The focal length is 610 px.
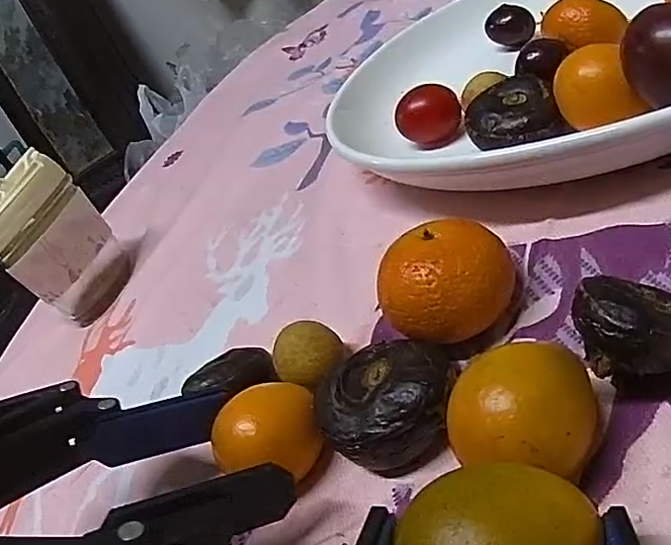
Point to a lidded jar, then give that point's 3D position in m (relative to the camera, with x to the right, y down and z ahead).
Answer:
(46,242), at (-0.208, -0.028, 0.400)

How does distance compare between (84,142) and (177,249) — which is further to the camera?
(84,142)

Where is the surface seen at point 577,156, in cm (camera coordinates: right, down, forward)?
(7.7, -4.0, 18.7)

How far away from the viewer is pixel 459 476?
11.1cm

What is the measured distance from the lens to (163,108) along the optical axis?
1533 millimetres

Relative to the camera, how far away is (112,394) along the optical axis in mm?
324

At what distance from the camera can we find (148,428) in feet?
0.650

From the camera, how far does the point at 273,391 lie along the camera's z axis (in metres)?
0.190

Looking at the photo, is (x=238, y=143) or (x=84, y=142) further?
(x=84, y=142)

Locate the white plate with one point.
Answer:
[388, 89]

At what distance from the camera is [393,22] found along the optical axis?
1.747 feet

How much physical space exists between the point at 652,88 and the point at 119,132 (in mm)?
1707

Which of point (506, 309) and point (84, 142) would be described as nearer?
point (506, 309)

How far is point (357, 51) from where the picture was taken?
0.523m

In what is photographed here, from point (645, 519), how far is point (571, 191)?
133 mm

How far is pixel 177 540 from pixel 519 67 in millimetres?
234

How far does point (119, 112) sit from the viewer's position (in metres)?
1.632

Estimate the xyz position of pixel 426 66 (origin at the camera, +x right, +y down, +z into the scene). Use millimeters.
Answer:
(51, -130, 365)

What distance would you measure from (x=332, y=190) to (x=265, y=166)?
11.8 centimetres
